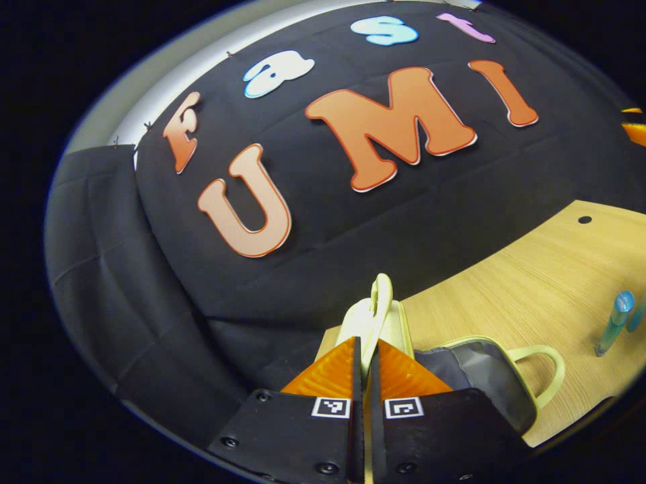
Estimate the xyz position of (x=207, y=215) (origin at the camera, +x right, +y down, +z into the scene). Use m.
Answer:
(-0.402, -0.103, 0.663)

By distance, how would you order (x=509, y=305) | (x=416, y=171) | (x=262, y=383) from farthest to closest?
(x=262, y=383) > (x=416, y=171) > (x=509, y=305)

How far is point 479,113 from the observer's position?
1.368ft

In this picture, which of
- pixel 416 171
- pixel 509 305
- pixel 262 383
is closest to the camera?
pixel 509 305

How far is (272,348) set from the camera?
0.77 m

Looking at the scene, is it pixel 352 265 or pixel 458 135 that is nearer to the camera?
pixel 458 135

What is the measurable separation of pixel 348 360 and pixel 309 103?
2.077ft

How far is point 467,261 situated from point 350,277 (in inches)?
15.24

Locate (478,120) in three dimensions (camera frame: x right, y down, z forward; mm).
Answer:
(437, -431, 423)

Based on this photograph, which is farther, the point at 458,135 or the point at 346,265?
the point at 346,265

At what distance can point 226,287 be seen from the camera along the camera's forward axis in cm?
72.4

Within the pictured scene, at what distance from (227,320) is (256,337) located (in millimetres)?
139

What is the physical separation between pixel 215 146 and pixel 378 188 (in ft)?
1.79

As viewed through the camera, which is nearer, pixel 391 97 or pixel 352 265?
pixel 391 97

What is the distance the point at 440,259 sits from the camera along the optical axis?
0.59m

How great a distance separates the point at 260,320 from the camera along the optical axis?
0.75 metres

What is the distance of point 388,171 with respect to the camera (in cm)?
50.8

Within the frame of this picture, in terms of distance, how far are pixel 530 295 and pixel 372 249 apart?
0.47 m

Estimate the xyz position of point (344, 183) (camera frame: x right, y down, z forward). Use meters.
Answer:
(0.054, -0.177, 0.556)

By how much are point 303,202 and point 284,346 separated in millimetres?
624

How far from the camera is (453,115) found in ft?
1.40

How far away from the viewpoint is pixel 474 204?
51.4cm

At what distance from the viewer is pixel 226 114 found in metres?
0.54
